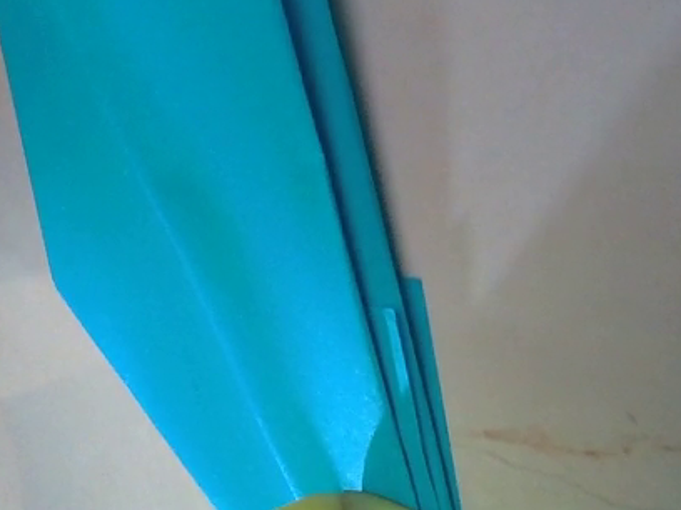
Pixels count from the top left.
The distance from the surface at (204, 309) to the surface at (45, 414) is 10.9 centimeters.
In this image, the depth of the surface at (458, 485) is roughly 7.7 centimeters.
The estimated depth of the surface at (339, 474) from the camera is 9.1 centimeters.
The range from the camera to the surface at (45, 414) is 18.7 centimeters.
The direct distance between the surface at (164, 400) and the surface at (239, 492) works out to 2.5 centimeters.
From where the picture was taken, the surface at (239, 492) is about 11.4 centimeters away.
